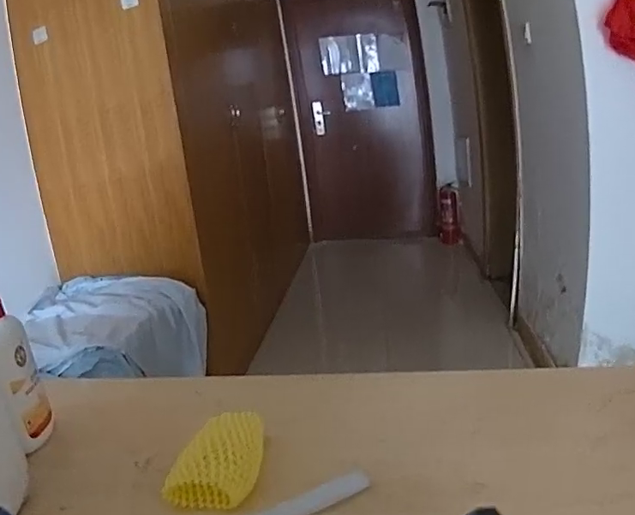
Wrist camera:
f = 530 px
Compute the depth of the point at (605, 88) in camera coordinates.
around 1.34 metres
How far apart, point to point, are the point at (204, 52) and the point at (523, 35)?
around 1.25 metres
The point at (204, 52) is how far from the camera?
around 1.94 metres
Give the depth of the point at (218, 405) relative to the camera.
around 0.54 metres
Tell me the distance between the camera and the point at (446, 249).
around 3.78 metres
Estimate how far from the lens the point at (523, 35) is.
around 1.86 metres
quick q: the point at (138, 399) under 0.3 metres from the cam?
no
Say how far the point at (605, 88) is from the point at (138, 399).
around 1.50 metres
